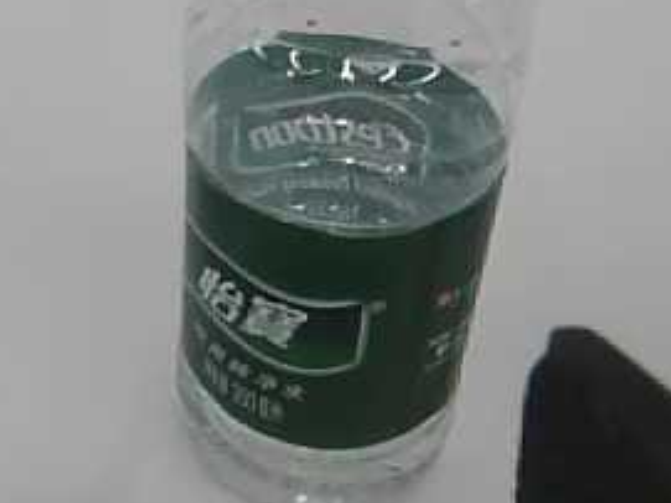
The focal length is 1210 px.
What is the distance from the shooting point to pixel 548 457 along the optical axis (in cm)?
11.8

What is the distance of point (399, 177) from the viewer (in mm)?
197

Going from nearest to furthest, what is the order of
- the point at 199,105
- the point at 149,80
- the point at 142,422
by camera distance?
the point at 199,105 → the point at 142,422 → the point at 149,80

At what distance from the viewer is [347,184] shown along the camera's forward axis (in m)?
0.20

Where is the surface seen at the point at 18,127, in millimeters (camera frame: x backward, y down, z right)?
(-340, -35, -91)

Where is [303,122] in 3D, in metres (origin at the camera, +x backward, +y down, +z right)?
(-0.194, -0.021, -0.005)

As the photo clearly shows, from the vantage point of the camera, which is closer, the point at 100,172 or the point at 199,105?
the point at 199,105

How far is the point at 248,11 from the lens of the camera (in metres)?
0.19

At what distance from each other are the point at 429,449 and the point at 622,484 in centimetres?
15.2

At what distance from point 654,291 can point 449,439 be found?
0.253 feet

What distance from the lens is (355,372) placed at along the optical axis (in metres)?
0.22

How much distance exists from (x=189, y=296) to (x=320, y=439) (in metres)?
0.04

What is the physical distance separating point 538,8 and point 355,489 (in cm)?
22.8

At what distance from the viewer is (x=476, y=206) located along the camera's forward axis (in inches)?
8.18

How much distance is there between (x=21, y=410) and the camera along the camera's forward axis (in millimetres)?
266

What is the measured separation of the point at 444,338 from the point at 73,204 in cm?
13.1

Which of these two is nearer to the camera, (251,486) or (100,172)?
(251,486)

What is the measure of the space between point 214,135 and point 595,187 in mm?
173

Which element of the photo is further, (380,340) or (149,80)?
(149,80)

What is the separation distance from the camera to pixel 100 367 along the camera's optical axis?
0.912 feet

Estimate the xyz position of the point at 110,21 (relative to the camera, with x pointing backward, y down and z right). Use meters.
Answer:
(-0.387, -0.075, -0.073)

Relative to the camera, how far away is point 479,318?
0.30m

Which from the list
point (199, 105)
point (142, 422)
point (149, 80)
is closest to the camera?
point (199, 105)
